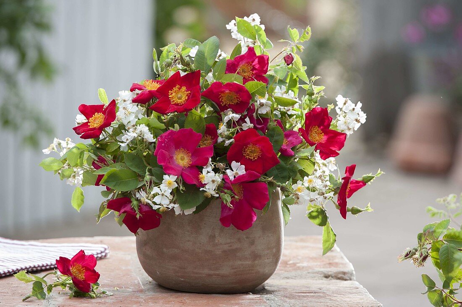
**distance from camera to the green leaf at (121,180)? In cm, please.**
100.1 centimeters, roughly.

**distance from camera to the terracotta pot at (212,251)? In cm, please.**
105.5 centimeters, roughly.

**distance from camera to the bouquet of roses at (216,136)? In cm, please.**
102.0 centimeters, roughly.

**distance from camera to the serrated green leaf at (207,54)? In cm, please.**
103.1 centimeters, roughly.

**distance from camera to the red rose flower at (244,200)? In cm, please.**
100.7 centimeters, roughly.

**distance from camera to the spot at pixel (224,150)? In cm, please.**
103.9 centimeters, roughly.

